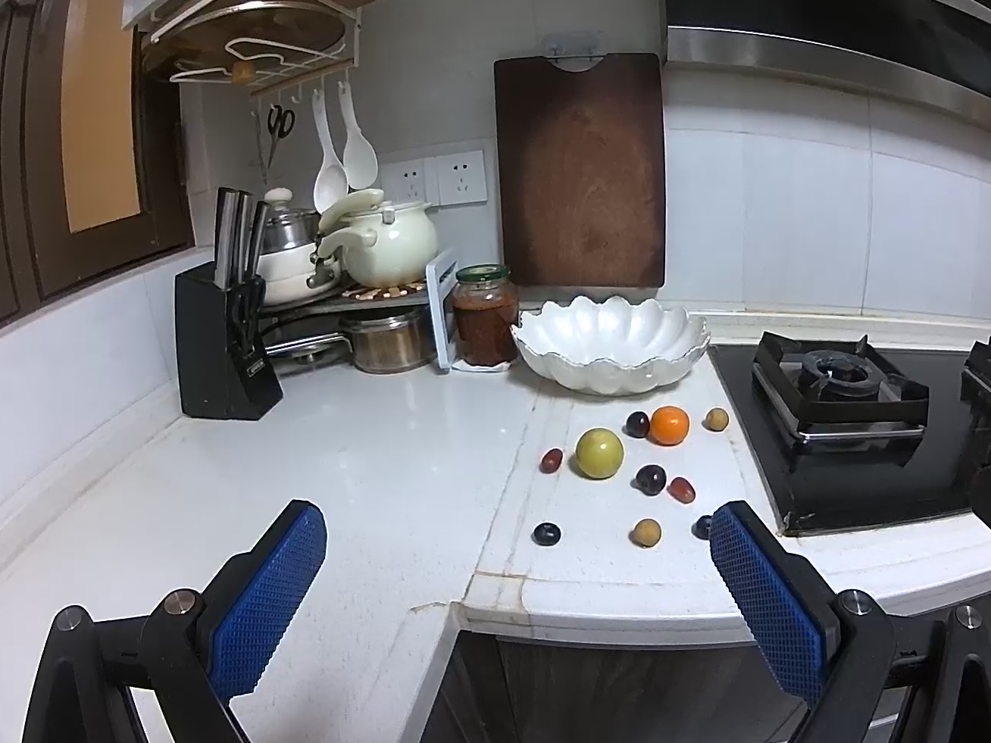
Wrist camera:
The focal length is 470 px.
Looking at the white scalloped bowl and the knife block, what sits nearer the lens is the knife block.
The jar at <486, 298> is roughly 9.5 centimetres across.
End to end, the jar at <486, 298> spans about 15.2 centimetres.
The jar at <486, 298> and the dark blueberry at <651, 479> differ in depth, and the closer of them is the dark blueberry.
